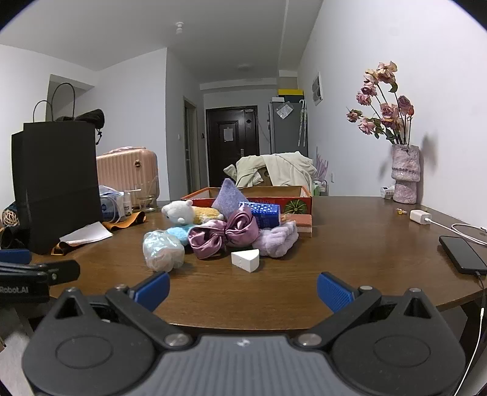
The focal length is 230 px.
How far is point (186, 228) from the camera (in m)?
0.431
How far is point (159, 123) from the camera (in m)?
2.769
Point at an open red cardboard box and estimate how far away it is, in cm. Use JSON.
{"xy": [292, 205], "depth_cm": 52.1}
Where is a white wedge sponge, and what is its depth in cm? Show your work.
Position in the image: (245, 259)
Endpoints: (244, 250), (247, 271)
Apparent size = sqrt((247 - 244)^2 + (271 - 250)^2) = 21 px
Real size ≈ 3.3 cm
Distance = focal length * real size / apparent size = 230 * 3.3 / 21 = 36.1 cm
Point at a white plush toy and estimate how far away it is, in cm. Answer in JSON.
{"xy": [180, 211], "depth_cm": 43.2}
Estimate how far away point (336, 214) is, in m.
0.616
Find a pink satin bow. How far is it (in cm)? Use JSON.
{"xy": [223, 233], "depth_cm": 39.0}
